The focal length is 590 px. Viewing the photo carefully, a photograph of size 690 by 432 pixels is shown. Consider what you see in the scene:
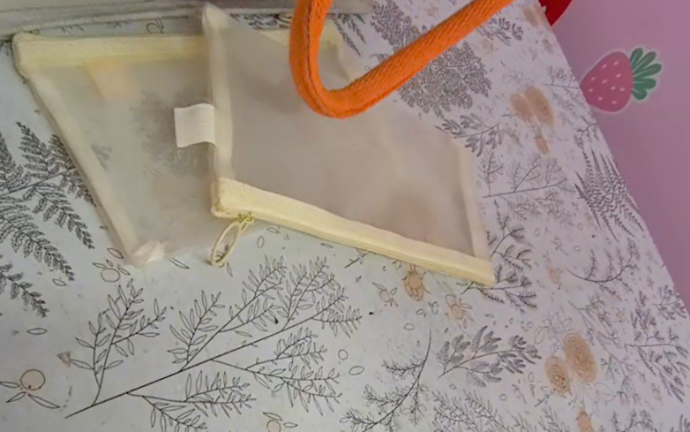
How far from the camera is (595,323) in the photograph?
0.488m

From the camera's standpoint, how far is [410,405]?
0.329 metres

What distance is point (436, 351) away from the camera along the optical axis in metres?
0.363

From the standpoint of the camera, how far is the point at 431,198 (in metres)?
0.433

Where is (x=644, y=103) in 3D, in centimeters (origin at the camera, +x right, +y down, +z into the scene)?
(34.0, -11.3, 70.8)

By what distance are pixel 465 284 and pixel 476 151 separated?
0.427 ft

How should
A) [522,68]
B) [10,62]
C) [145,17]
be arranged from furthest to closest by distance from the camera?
1. [522,68]
2. [145,17]
3. [10,62]

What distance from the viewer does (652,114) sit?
0.701 m

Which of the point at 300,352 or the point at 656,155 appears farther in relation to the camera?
the point at 656,155

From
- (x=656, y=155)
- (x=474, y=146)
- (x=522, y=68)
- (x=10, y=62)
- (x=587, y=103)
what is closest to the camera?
(x=10, y=62)

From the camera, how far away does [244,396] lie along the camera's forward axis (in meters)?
0.272

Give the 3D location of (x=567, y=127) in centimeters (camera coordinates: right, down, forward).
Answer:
(22.7, -7.9, 63.1)

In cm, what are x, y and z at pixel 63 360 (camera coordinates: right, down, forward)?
(-11.5, 5.5, 23.3)

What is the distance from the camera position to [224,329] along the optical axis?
0.283 m

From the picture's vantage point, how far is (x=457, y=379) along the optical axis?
1.185 ft

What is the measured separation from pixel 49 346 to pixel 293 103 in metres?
0.214

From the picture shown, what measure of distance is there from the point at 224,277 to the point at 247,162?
0.073m

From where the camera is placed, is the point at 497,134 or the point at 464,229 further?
the point at 497,134

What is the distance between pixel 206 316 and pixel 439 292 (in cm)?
17.0

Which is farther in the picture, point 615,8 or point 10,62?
point 615,8

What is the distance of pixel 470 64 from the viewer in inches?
22.24

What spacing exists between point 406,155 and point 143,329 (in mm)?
238

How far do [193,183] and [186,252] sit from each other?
0.039 meters
